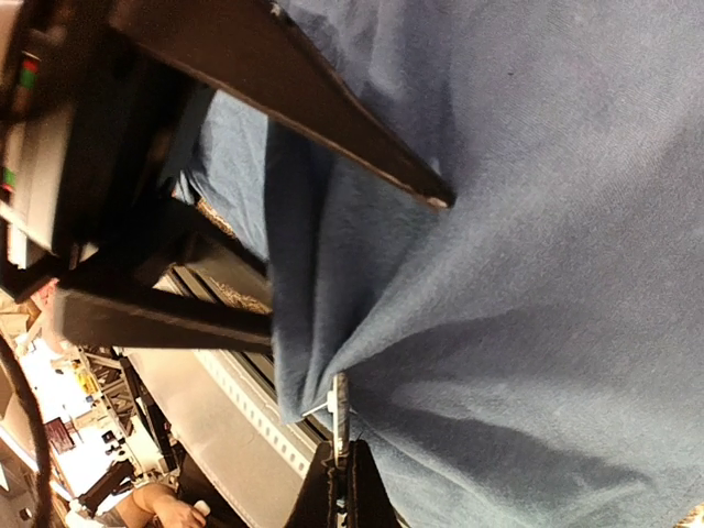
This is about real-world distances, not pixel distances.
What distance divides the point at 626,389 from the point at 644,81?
8.8 centimetres

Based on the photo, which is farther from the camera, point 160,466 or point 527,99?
point 160,466

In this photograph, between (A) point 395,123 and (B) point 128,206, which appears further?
(A) point 395,123

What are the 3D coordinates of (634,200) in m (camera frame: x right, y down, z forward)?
(0.078, -0.017, 0.079)

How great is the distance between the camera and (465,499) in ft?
0.457

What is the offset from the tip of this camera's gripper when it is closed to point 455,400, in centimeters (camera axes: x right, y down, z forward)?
(4.0, -0.3, 3.2)

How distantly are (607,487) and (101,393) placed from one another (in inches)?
140.89

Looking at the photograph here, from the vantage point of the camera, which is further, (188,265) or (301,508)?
(188,265)

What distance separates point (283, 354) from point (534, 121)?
0.312ft

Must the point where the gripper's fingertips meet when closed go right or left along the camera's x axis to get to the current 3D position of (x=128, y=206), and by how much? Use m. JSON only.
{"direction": "left", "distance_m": 0.063}

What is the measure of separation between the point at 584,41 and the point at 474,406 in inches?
4.80

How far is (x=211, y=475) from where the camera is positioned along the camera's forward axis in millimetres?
585

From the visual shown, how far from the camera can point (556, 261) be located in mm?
95

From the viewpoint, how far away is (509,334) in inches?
4.28

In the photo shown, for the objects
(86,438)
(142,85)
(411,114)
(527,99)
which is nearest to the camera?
(142,85)

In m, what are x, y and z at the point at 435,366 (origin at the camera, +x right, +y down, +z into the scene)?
(0.032, 0.035, 0.125)

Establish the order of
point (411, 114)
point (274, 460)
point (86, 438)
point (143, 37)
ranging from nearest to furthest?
point (143, 37)
point (411, 114)
point (274, 460)
point (86, 438)

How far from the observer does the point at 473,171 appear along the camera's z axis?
105 mm

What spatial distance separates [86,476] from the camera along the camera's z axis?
2.332 m

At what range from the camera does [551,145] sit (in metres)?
0.089

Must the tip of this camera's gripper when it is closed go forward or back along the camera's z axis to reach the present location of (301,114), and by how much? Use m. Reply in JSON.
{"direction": "back", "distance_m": 0.031}

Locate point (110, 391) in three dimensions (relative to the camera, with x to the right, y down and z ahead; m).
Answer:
(-2.034, 1.111, 2.760)

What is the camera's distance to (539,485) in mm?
115

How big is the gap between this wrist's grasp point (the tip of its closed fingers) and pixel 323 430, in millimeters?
171

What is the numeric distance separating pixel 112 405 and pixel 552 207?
352.0 centimetres

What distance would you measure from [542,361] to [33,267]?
0.150m

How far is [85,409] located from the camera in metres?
2.645
